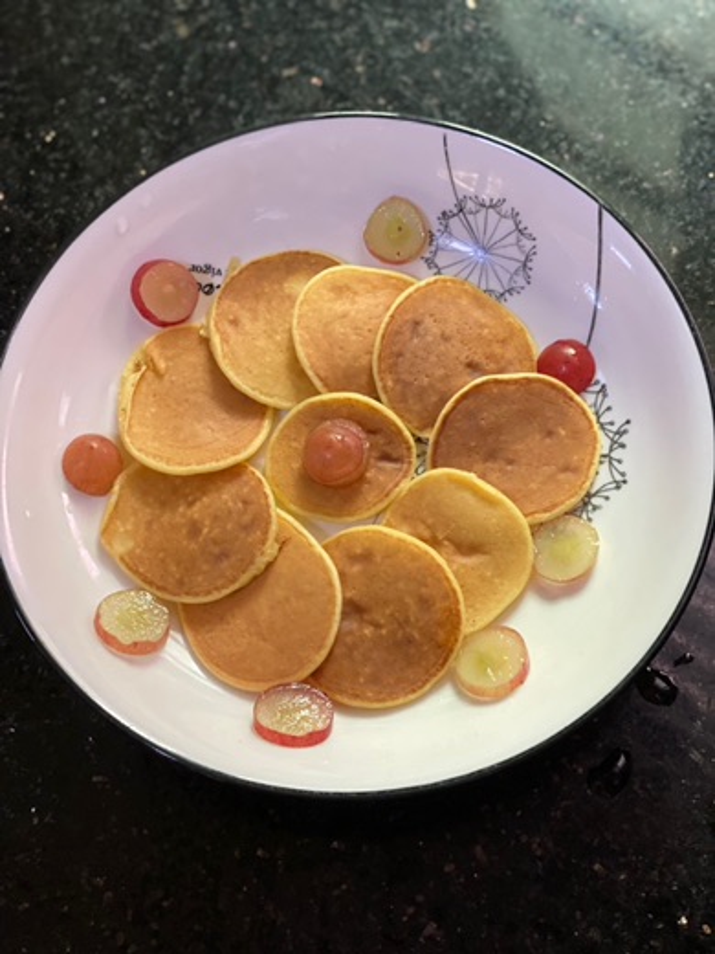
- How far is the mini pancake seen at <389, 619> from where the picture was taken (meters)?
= 0.516
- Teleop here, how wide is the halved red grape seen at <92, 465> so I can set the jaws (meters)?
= 0.020
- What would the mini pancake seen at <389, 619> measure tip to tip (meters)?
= 0.055
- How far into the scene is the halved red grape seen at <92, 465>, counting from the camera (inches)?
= 21.1
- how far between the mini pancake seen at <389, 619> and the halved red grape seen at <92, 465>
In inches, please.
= 4.3
